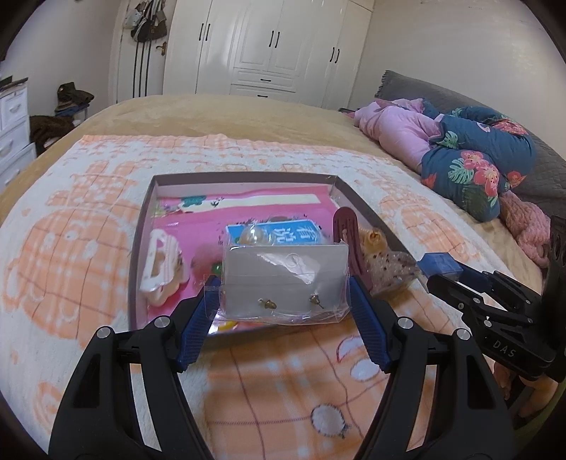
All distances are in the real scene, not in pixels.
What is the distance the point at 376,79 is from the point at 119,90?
132.91 inches

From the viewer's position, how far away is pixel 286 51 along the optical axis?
1940mm

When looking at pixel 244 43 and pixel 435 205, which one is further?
pixel 244 43

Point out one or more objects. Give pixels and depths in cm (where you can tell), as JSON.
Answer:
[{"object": "dark red hair clip", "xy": [348, 230], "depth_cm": 24.4}, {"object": "orange-and-white blanket", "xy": [71, 247]}, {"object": "shallow cardboard tray", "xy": [141, 226], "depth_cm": 19.3}, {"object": "clear plastic earring box", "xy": [283, 279]}]

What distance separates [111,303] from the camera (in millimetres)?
148

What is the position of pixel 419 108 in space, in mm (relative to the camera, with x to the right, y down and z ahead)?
(1021, -871, 1216)

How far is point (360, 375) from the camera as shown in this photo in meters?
0.149

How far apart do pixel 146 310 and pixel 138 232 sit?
0.256ft

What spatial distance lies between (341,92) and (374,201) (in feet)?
8.940

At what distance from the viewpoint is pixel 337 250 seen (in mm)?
108

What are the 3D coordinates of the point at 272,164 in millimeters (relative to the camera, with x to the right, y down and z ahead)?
(-20, -122, 425)

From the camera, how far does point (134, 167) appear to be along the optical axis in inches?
12.96

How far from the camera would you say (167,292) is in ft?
0.537

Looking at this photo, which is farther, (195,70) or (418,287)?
(195,70)

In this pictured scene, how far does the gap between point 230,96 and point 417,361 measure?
61.68 inches

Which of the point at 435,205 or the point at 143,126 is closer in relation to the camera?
the point at 435,205

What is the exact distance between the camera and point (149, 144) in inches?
16.54

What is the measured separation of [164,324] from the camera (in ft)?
0.226
